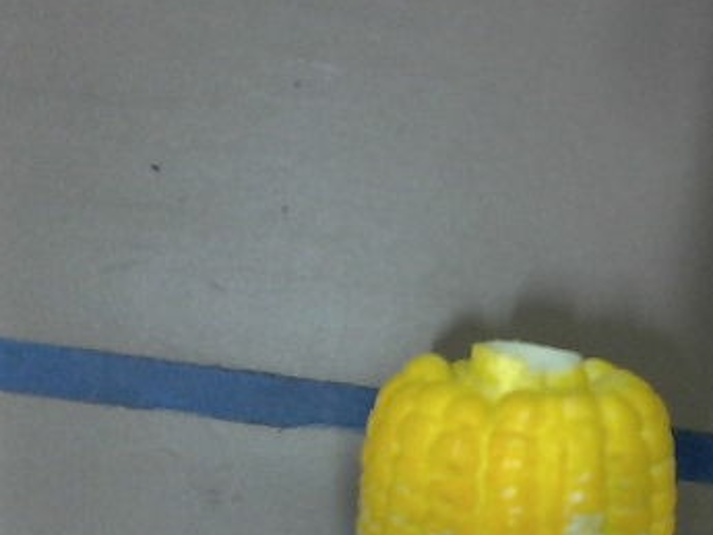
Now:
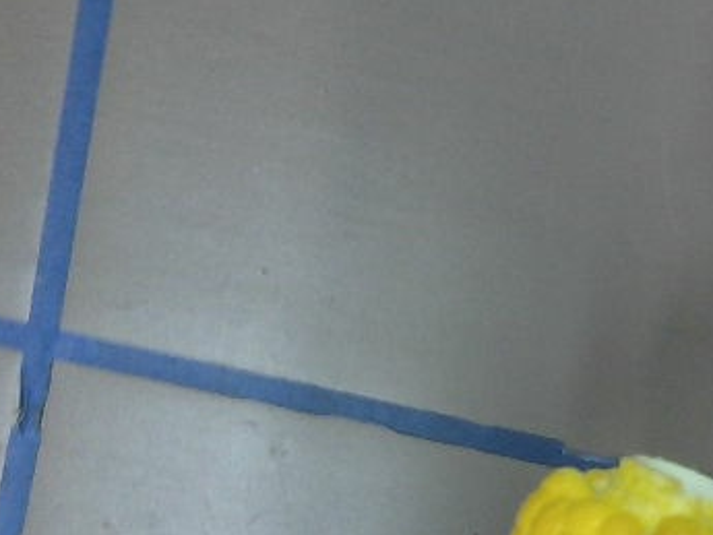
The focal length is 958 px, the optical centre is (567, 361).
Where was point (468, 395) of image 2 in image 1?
hidden
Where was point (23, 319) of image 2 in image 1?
out of view
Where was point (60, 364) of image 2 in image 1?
out of view
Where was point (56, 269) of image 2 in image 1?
out of view
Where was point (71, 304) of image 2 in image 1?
out of view
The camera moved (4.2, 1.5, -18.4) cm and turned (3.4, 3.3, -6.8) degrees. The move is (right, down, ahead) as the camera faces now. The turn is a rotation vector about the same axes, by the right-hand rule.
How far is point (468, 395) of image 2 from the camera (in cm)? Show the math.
In image 1: hidden, so can't triangulate
Depth by eye ~ 36.4 cm
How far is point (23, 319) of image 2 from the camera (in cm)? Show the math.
In image 1: out of view, so can't triangulate
Depth by eye ~ 34.9 cm
